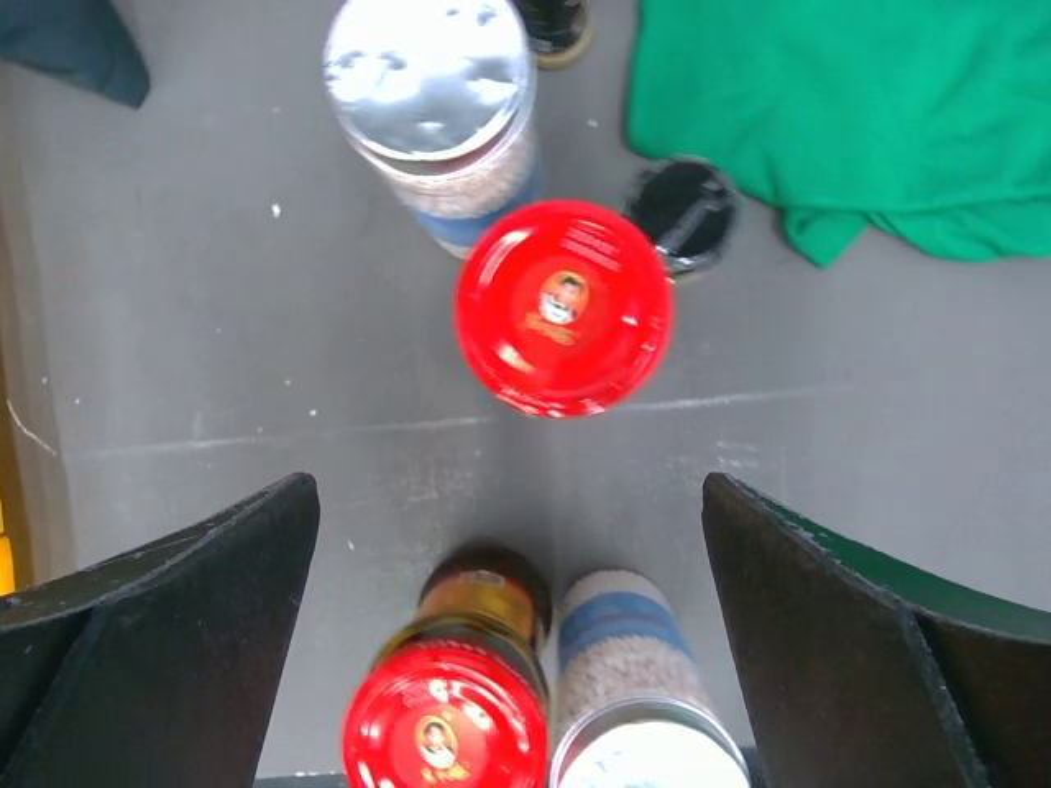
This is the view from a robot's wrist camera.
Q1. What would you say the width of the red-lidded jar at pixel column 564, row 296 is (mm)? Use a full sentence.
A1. The width across the red-lidded jar at pixel column 564, row 296 works out to 65 mm.

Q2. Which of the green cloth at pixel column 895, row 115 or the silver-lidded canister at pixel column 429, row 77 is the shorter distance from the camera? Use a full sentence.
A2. Checking the green cloth at pixel column 895, row 115 against the silver-lidded canister at pixel column 429, row 77, the one with less depth is the silver-lidded canister.

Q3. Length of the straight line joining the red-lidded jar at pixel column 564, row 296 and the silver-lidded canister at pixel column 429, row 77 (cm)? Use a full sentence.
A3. Measured in 3D, the distance from the red-lidded jar at pixel column 564, row 296 to the silver-lidded canister at pixel column 429, row 77 is 7.2 cm.

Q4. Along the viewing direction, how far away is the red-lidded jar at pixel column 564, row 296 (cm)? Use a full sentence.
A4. Measured from the camera, the red-lidded jar at pixel column 564, row 296 is 19.3 cm away.

